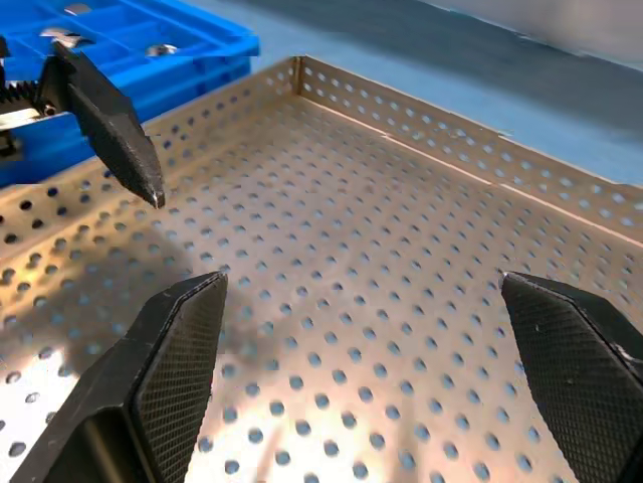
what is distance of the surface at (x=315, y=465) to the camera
around 16.9 centimeters
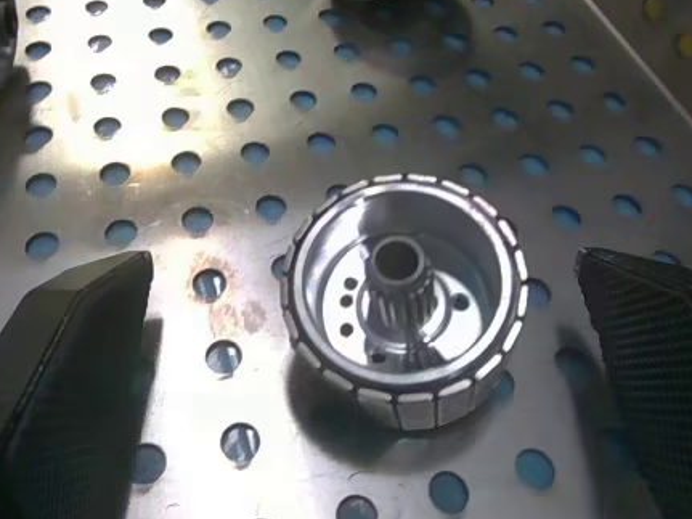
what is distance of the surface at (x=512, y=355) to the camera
around 11.4 centimeters
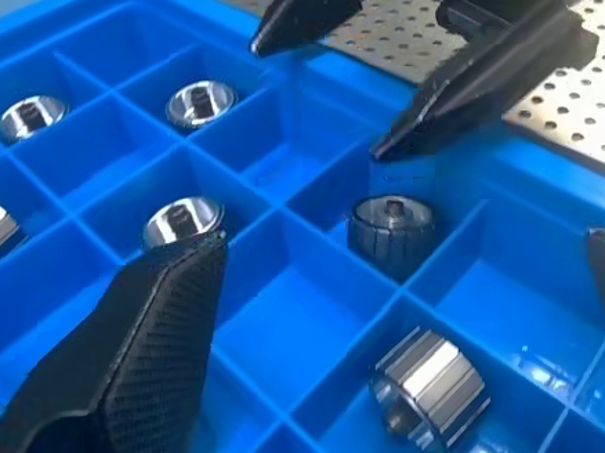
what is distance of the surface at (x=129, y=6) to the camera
around 29.2 centimeters
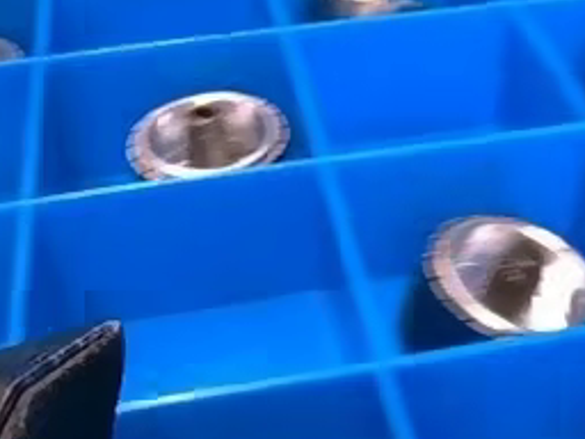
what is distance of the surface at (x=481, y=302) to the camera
around 15.5 centimeters
